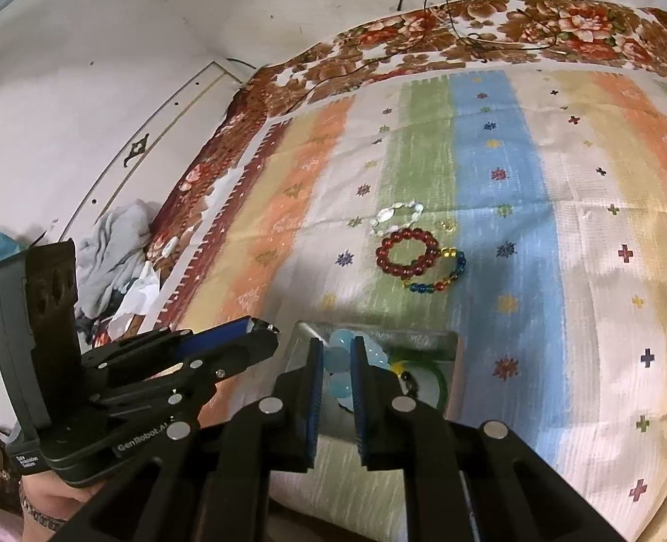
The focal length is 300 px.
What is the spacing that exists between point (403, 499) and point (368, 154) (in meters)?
0.467

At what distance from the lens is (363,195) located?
41.0cm

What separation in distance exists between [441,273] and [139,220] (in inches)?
29.52

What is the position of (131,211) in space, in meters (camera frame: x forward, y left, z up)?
(0.675, 0.559, 0.165)

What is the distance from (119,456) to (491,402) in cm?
24.6

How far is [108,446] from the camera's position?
0.075 m

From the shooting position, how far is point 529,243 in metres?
0.254

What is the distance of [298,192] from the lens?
48.8 cm

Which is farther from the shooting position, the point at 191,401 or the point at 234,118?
the point at 234,118

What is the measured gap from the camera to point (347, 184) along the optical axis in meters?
0.440

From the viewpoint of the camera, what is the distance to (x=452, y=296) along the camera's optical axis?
0.896 feet

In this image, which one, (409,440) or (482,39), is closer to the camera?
(409,440)

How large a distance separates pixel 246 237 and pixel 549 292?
0.448m

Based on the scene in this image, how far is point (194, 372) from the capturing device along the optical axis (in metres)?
0.123

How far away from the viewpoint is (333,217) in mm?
414

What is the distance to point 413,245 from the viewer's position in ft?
1.073

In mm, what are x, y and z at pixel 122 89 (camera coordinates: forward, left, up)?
(733, 777, 672)

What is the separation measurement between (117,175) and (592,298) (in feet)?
3.793

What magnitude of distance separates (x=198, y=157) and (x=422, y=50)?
0.768m

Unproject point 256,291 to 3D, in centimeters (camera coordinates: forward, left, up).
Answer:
(40.2, 10.6, -2.7)

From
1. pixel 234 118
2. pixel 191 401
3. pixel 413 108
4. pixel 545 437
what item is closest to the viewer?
pixel 191 401

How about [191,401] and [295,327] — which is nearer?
[191,401]

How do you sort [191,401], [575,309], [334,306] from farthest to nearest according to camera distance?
1. [334,306]
2. [575,309]
3. [191,401]
